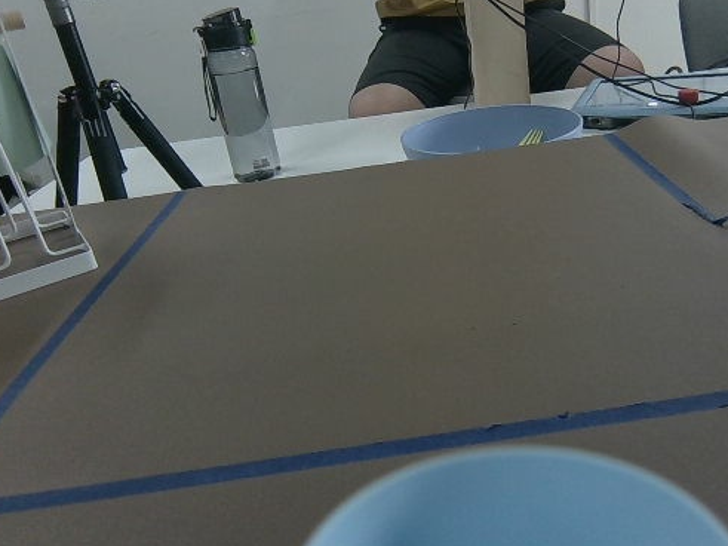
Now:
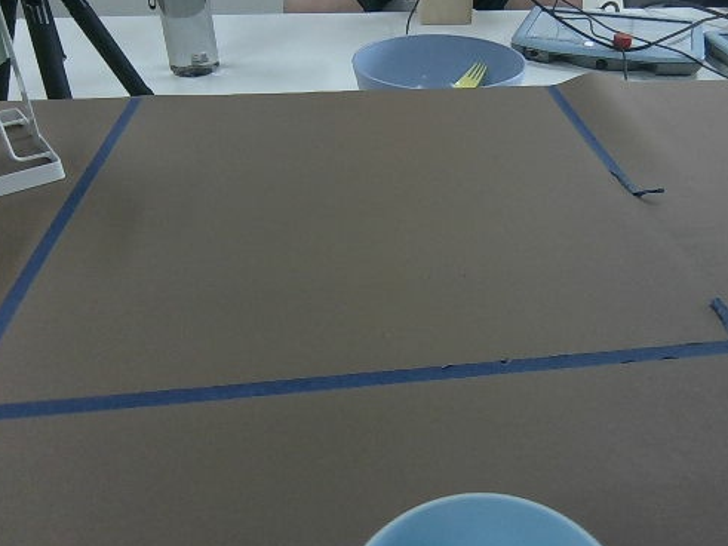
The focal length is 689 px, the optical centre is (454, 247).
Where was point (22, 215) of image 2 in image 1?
[47, 306]
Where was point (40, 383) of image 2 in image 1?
[20, 476]
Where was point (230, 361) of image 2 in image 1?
[234, 437]
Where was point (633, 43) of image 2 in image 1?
[701, 97]
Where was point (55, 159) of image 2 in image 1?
[87, 249]
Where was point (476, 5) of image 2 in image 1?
[536, 88]
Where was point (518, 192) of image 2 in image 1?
[576, 234]
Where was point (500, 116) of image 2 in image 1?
[555, 166]
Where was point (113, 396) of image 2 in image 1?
[95, 486]
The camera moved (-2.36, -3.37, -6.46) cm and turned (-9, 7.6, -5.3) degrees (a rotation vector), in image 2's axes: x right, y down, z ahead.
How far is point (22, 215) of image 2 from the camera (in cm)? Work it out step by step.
In image 1: (47, 306)
Lens distortion: small
With the camera's turn undone = (47, 306) rotated by (9, -7.6, 5.3) degrees = (-88, 152)
Shift in x = -88 − 22 = -110 px
Pixels from centre = -88 − 454 = -542 px
Depth = (focal length × move right − pixels from centre × move ahead) / shift = (689 × (-2.36) − (-542) × (-6.46)) / (-110) = (-1626.04 − 3501.32) / (-110) = -5127.36 / (-110) = 46.6 cm
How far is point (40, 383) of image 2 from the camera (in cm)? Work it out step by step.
In image 1: (20, 476)
Lens distortion: small
With the camera's turn undone = (20, 476) rotated by (9, -7.6, 5.3) degrees = (-117, 330)
Shift in x = -117 − 40 = -157 px
Pixels from centre = -117 − 454 = -571 px
Depth = (focal length × move right − pixels from centre × move ahead) / shift = (689 × (-2.36) − (-571) × (-6.46)) / (-157) = (-1626.04 − 3688.66) / (-157) = -5314.7 / (-157) = 33.9 cm
